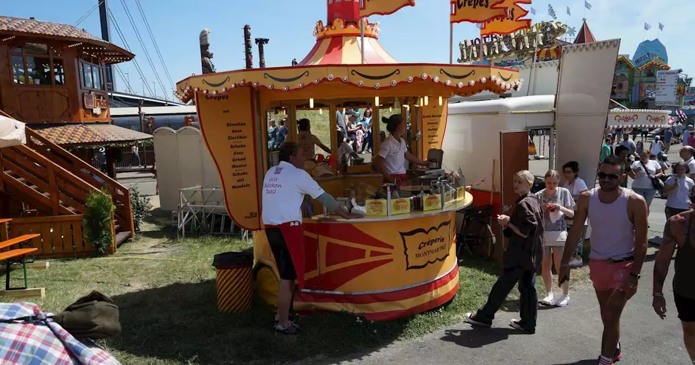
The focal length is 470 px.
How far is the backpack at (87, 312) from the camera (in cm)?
220.3
